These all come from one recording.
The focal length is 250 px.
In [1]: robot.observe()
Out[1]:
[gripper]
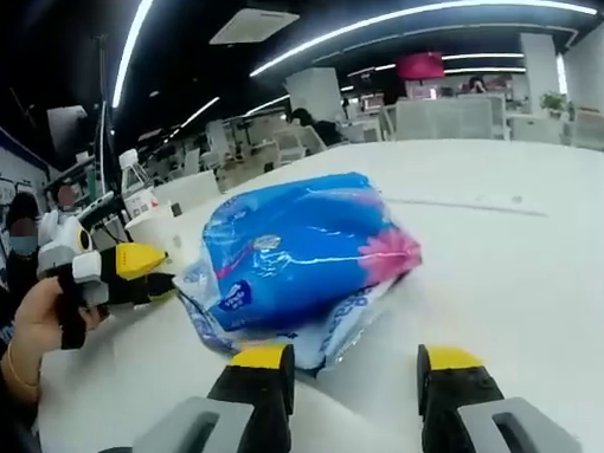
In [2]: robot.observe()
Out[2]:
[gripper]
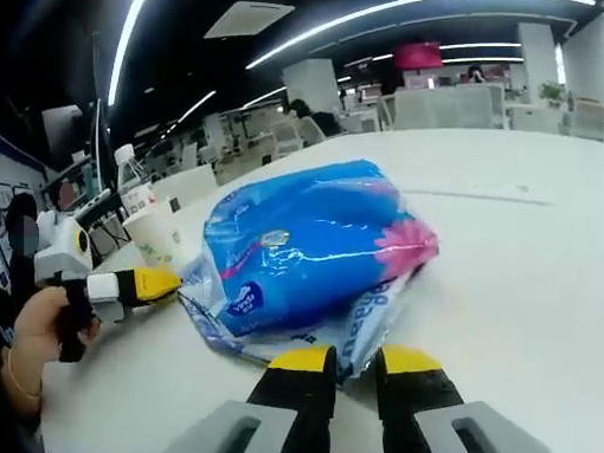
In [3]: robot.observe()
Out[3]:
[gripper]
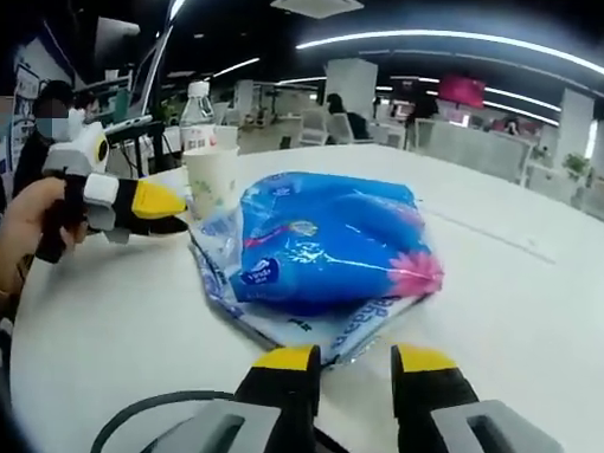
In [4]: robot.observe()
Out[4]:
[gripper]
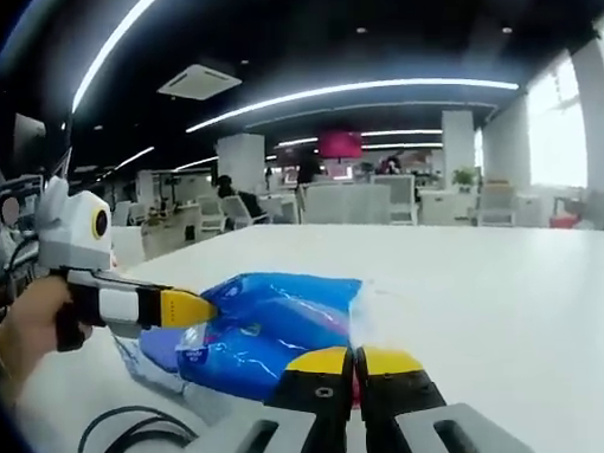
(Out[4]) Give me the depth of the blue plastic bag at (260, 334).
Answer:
roughly 14.0 centimeters
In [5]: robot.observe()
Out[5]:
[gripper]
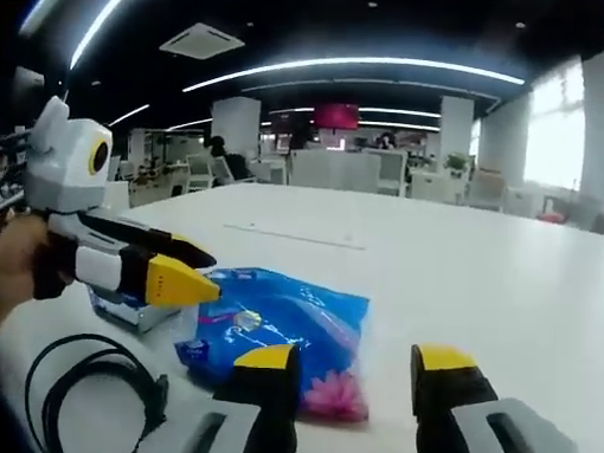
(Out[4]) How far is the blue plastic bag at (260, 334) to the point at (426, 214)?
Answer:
roughly 287.2 centimeters
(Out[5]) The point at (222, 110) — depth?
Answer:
roughly 432.4 centimeters
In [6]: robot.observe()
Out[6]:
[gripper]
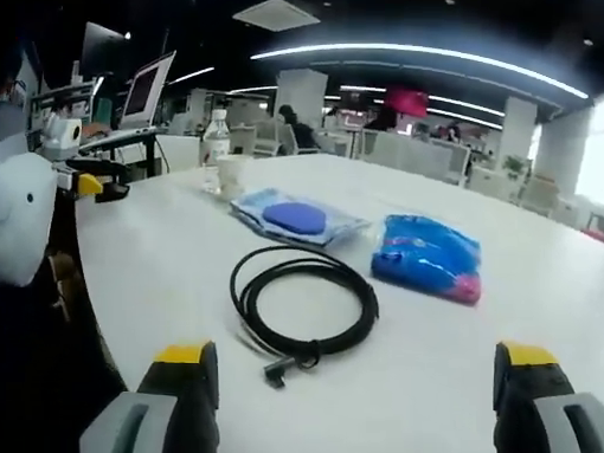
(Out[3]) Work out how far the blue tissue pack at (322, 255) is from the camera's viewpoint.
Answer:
roughly 14.3 centimeters
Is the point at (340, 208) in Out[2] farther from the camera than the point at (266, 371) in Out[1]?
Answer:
yep
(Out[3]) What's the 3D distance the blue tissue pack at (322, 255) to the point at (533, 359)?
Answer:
roughly 17.7 centimeters
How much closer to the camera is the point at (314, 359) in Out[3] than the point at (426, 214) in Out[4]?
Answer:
252.1 centimeters
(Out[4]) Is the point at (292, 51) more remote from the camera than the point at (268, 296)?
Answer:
yep
